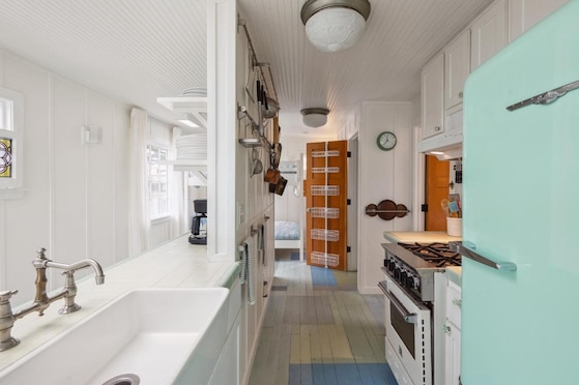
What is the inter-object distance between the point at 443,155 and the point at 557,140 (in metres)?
1.73

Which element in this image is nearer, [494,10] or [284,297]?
[494,10]

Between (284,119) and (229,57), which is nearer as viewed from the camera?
(229,57)

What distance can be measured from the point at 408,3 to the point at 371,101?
1809mm

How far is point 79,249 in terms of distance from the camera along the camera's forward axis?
118 inches

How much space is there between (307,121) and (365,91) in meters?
1.05

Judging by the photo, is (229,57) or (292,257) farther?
(292,257)

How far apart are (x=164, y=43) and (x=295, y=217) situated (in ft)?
15.0

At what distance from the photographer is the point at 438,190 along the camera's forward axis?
2.98 meters

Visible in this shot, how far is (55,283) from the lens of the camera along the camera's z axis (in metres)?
2.67

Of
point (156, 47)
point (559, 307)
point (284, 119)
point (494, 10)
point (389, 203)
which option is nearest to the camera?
point (559, 307)

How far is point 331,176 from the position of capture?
4.22m

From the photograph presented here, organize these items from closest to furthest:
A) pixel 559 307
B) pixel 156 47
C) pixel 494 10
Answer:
pixel 559 307 → pixel 494 10 → pixel 156 47

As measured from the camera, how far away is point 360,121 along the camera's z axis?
325 centimetres

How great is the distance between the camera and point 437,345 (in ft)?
4.34

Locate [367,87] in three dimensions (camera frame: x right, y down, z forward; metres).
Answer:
(0.84, -1.13, 2.75)

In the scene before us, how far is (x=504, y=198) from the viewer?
0.72 m

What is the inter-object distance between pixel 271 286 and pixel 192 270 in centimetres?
239

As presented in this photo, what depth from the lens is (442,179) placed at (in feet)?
9.66

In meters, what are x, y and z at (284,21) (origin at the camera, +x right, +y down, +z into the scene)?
(-0.03, -1.09, 1.63)

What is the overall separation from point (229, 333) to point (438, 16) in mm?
2101

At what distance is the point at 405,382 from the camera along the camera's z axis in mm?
1536

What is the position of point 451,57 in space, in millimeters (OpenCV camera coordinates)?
(1137, -950, 1767)
